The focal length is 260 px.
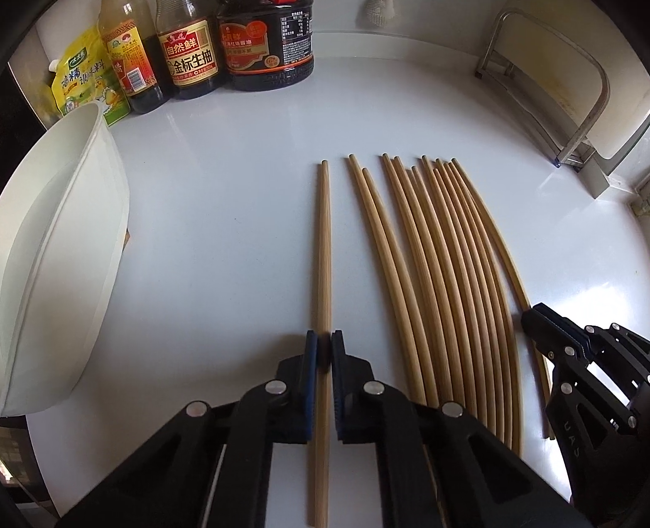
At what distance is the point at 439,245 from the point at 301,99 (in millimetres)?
191

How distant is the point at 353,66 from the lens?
254 mm

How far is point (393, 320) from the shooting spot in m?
0.133

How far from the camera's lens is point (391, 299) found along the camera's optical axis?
138 millimetres

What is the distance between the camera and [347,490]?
3.73 inches

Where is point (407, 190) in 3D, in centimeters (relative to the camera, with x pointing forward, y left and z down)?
(16.5, -5.7, -5.1)

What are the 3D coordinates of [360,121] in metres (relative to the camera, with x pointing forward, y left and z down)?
(0.199, -0.031, -0.126)

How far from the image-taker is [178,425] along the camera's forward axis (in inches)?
2.13

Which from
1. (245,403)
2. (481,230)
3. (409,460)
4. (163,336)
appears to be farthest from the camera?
(481,230)

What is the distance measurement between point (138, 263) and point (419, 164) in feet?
0.726

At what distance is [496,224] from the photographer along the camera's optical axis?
0.161 meters

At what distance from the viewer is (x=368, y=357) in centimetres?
12.5

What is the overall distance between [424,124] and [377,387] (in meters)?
0.231

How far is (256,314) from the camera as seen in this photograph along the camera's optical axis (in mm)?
133

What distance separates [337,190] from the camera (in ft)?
0.546

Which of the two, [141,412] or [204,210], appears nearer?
[141,412]

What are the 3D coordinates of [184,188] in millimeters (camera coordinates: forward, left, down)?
(168, 107, -59)

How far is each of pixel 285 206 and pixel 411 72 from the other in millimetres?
281

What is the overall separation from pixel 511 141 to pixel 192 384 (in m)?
0.371

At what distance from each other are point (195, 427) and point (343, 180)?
16.4 centimetres

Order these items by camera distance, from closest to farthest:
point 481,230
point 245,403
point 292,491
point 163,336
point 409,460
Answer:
point 409,460, point 245,403, point 292,491, point 163,336, point 481,230

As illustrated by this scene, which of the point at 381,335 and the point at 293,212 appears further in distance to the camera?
the point at 293,212
